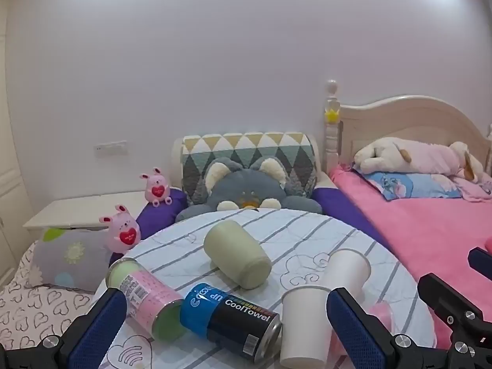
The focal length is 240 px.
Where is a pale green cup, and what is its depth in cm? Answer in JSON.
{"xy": [236, 254], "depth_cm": 35.8}
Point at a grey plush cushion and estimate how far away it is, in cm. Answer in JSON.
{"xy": [250, 193], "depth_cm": 101.8}
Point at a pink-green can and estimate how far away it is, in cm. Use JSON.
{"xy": [148, 299], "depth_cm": 27.4}
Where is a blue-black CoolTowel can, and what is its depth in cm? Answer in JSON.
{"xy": [230, 322], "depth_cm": 24.6}
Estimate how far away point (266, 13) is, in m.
0.90
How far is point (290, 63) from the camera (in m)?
1.04
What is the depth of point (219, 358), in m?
0.26
